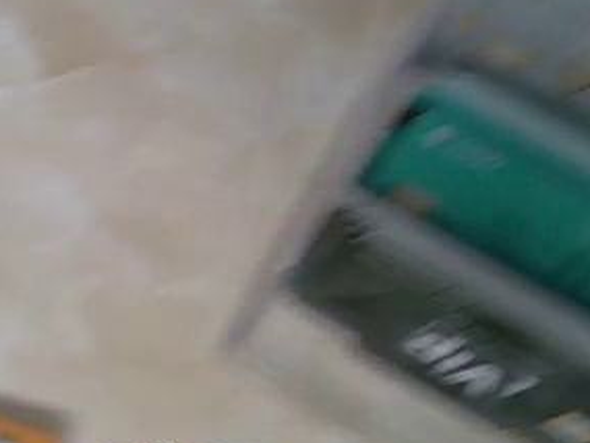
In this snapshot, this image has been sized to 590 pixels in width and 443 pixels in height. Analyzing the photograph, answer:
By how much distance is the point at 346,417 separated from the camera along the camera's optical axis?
0.25m

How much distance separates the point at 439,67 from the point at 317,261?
0.190 feet

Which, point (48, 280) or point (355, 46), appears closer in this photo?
point (48, 280)

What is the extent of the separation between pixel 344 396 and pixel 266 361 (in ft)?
0.08

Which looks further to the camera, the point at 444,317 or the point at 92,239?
the point at 92,239

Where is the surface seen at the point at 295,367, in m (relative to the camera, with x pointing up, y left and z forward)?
(-0.044, 0.001, 0.251)

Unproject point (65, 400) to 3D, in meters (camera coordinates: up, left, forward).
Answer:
(-0.054, 0.069, 0.241)

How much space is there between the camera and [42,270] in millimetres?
246

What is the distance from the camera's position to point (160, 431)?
0.24 meters

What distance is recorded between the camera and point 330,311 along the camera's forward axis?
220mm

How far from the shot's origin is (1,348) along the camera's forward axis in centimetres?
24.1

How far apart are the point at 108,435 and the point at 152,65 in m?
0.12

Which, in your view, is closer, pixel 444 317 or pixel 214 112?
pixel 444 317

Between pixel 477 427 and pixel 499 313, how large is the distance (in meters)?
0.06

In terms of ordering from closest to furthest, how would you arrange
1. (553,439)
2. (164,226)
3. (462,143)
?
(462,143) → (553,439) → (164,226)

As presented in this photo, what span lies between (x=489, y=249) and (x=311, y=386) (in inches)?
2.67

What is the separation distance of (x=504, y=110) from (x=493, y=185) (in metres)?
0.02

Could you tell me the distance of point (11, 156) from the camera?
25.1cm

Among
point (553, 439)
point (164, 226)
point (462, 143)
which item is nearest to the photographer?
point (462, 143)

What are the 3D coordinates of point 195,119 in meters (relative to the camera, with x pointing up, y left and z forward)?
(0.033, 0.032, 0.260)

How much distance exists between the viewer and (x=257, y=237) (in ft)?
0.84

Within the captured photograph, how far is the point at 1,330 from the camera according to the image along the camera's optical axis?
0.24m

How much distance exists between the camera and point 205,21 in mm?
266
